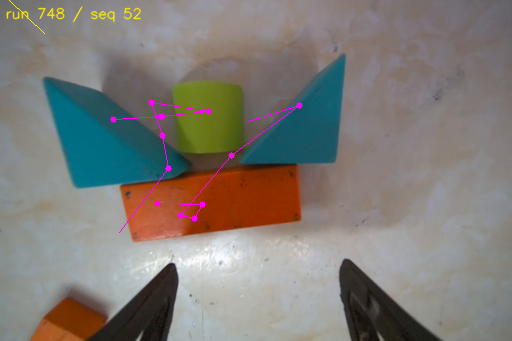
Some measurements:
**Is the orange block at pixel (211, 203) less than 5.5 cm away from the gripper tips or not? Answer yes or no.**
yes

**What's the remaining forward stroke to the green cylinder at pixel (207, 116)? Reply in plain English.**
About 2.7 cm along the axis.

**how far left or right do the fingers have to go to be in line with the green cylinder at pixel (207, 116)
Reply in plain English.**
2.2 cm left, more or less.

